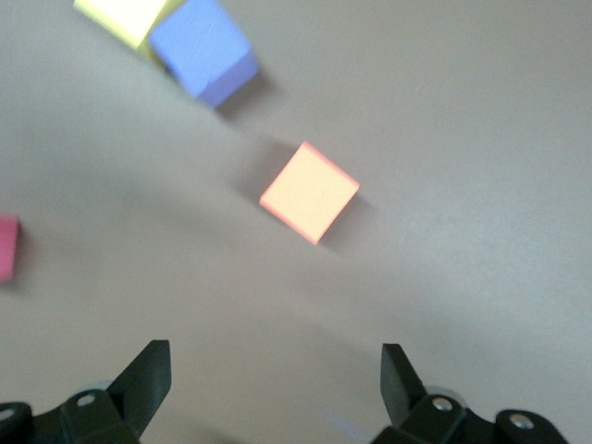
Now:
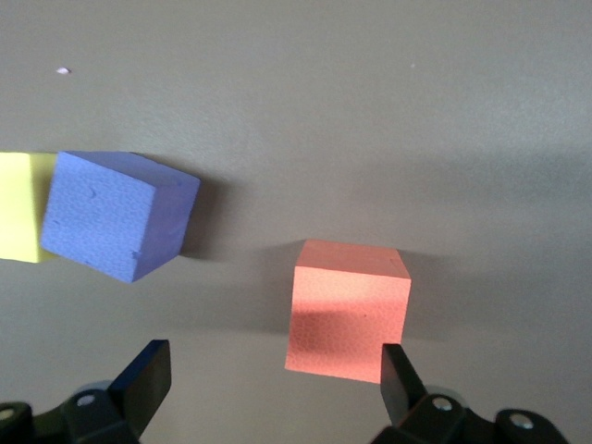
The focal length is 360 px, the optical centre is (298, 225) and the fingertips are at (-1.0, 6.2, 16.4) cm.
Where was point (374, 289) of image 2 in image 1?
[335, 179]
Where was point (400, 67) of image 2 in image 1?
[411, 83]
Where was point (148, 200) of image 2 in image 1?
[241, 54]
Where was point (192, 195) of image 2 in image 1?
[250, 76]
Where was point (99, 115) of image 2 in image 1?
out of view
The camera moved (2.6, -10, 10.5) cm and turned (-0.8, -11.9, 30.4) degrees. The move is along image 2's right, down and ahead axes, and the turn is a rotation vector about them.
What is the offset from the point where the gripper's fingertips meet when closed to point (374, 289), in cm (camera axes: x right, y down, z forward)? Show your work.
Same point in image 1: (335, 179)
Lens distortion: small
Without the rotation = (335, 179) rotated by (0.8, 11.9, -30.4) degrees = (378, 140)
Shift in y = 140 - 289 = -149 px
Pixels from centre = 140 - 225 = -85 px
Depth = (focal length * move down - pixels from centre * move ahead) / shift = (360 * (-10) - (-85) * 10.5) / (-149) = (-3600 - (-892.5)) / (-149) = -2707.5 / (-149) = 18.2 cm
Right of the camera = (x - centre x) * depth / focal length = (374 - 298) * 18.2 / 360 = 3.8 cm
Down from the camera = (y - centre y) * depth / focal length = (289 - 225) * 18.2 / 360 = 3.2 cm
From the fingertips = (right, down, depth) - fingertips = (3.8, 3.2, 18.2) - (-1.0, 6.2, 16.4) = (4.8, -3.0, 1.8) cm
If I closed now, would that point be between the fingertips? no
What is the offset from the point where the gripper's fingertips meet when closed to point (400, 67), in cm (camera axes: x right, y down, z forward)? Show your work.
Same point in image 1: (411, 83)
Lens distortion: small
Without the rotation = (411, 83) rotated by (0.8, 11.9, -30.4) degrees = (398, 7)
Shift in y = 7 - 67 = -60 px
Pixels from centre = 7 - 225 = -218 px
Depth = (focal length * move down - pixels from centre * move ahead) / shift = (360 * (-10) - (-218) * 10.5) / (-60) = (-3600 - (-2289)) / (-60) = -1311 / (-60) = 21.9 cm
Right of the camera = (x - centre x) * depth / focal length = (400 - 298) * 21.9 / 360 = 6.2 cm
Down from the camera = (y - centre y) * depth / focal length = (67 - 225) * 21.9 / 360 = -9.6 cm
From the fingertips = (right, down, depth) - fingertips = (6.2, -9.6, 21.9) - (-1.0, 6.2, 16.4) = (7.2, -15.8, 5.5) cm
If I closed now, would that point be between the fingertips? no
